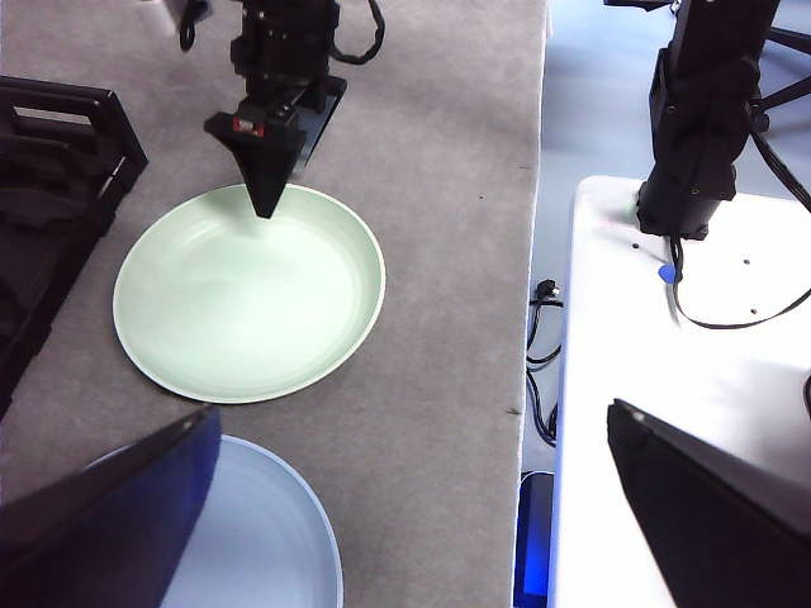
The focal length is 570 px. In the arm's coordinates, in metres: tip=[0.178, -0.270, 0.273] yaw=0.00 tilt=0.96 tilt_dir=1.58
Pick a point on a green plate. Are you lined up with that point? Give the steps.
Green plate: pixel (247, 298)
Spot straight below the gripper: (423, 593)
Gap right in the picture ≈ -0.137 m
Gap up in the picture ≈ 0.207 m
Picture right, in the arm's axes = (cos(yaw), sin(yaw)) = (cos(0.00), sin(0.00)) = (1.000, 0.000)
Picture up, in the arm's axes = (-sin(yaw), cos(yaw)) = (0.000, 1.000)
Move = gap right × picture right + gap up × picture up = -0.137 × (1.000, 0.000) + 0.207 × (0.000, 1.000) = (-0.137, 0.207) m
Target = tip + move = (0.178, -0.270) + (-0.137, 0.207) = (0.041, -0.063) m
Distance to move = √((-0.137)² + 0.207²) = 0.248 m
Lined up (within 0.02 m)? 0.248 ≥ 0.02, so no
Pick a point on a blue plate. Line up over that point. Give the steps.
Blue plate: pixel (273, 546)
Spot straight below the gripper: (423, 593)
Gap right in the picture ≈ -0.092 m
Gap up in the picture ≈ 0.024 m
Picture right, in the arm's axes = (cos(yaw), sin(yaw)) = (cos(0.00), sin(0.00)) = (1.000, 0.000)
Picture up, in the arm's axes = (-sin(yaw), cos(yaw)) = (0.000, 1.000)
Move = gap right × picture right + gap up × picture up = -0.092 × (1.000, 0.000) + 0.024 × (0.000, 1.000) = (-0.092, 0.024) m
Target = tip + move = (0.178, -0.270) + (-0.092, 0.024) = (0.086, -0.246) m
Distance to move = √((-0.092)² + 0.024²) = 0.095 m
Lined up before the move (within 0.02 m)? 0.095 ≥ 0.02, so no
